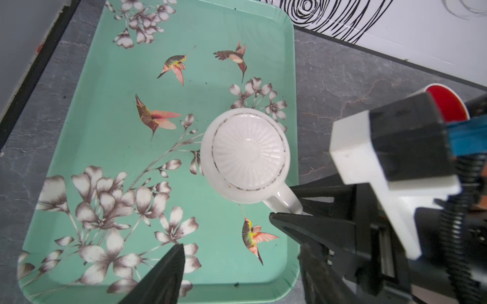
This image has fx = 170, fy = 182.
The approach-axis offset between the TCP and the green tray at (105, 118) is 16.9 cm.
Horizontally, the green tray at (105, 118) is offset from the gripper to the left.
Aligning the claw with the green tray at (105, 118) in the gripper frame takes 18.3 cm left and 2.5 cm up.
